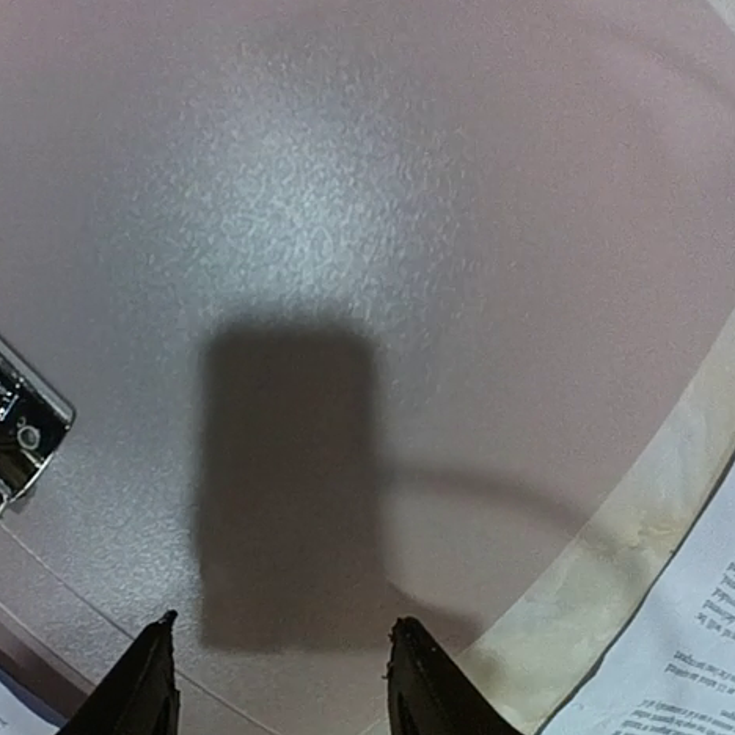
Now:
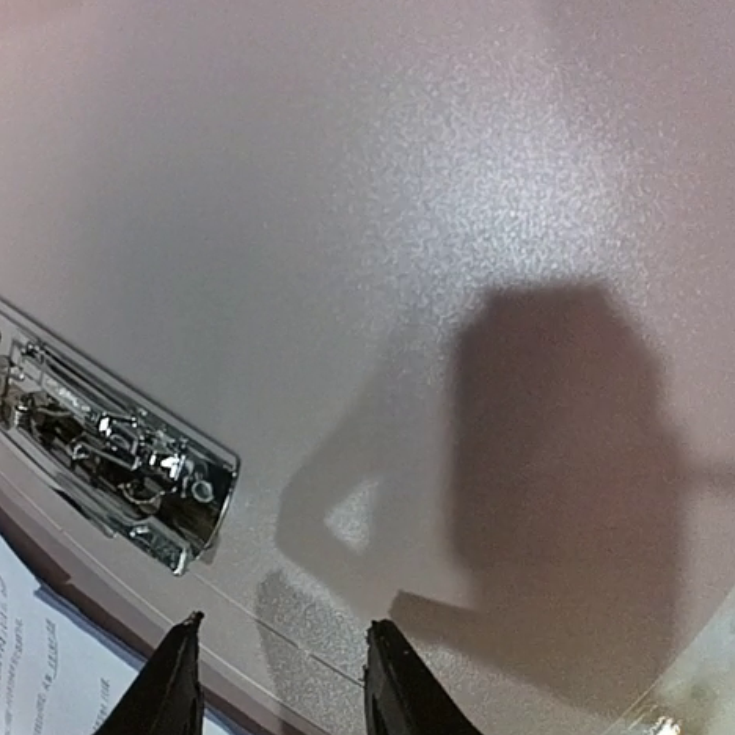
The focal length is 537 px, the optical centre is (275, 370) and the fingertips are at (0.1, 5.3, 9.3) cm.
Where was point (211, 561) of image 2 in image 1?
[21, 511]
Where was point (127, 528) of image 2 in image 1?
out of view
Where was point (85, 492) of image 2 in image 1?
out of view
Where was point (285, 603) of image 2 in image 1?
[84, 563]
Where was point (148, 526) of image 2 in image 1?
out of view
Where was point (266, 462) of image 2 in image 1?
[97, 421]
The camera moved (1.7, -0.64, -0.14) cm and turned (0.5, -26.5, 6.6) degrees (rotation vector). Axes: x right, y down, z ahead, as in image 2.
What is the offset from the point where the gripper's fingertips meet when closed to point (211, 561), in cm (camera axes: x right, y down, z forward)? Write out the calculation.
Same point in image 1: (21, 511)
Lens distortion: too large to triangulate
Depth: about 12.4 cm
Right of the camera: about -1.6 cm
Down from the camera: about 4.6 cm
Offset = (right, down, depth) - fingertips = (-1.6, 4.6, 12.4) - (0.1, 5.3, 9.3) = (-1.7, -0.7, 3.1) cm
Would the fingertips close on that exact spot? no
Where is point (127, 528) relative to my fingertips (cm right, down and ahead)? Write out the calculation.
Same point in image 1: out of view, so can't triangulate
Depth: about 12.4 cm
Right of the camera: about -3.6 cm
Down from the camera: about 3.9 cm
Offset = (right, down, depth) - fingertips = (-3.6, 3.9, 12.4) - (0.1, 5.3, 9.3) = (-3.7, -1.4, 3.1) cm
Would the fingertips close on that exact spot? no
